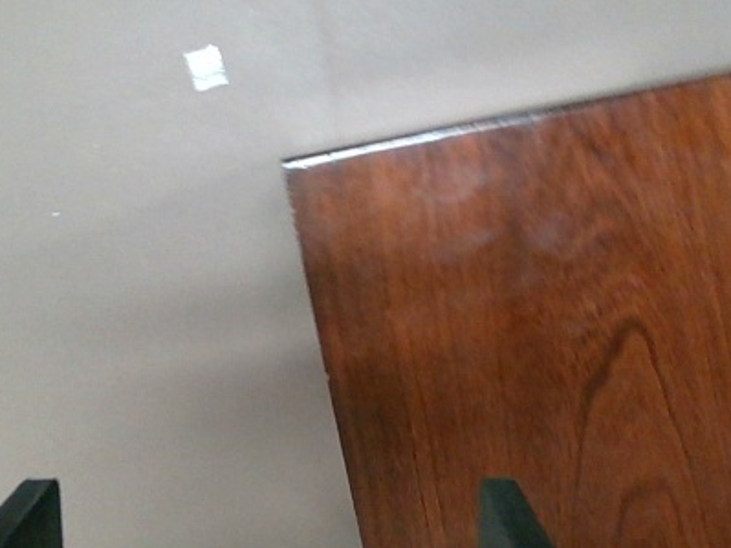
Between the spot at (218,272) and the spot at (680,376), what's closest to the camera?
(A) the spot at (218,272)
(B) the spot at (680,376)

(B)

is the spot at (11,448) closer than 1000 millimeters to the camera
(A) No
(B) Yes

(B)

What distance is there between the spot at (570,402) and the spot at (338,319)?
(A) 126 millimeters
(B) 276 millimeters

(A)

770 millimeters: is the spot at (460,389) farther than that from the camera?
(A) Yes
(B) No

(B)

depth of the spot at (632,510)
(A) 685 millimeters
(B) 2145 millimeters
(C) 1212 millimeters
(D) 387 millimeters

(D)

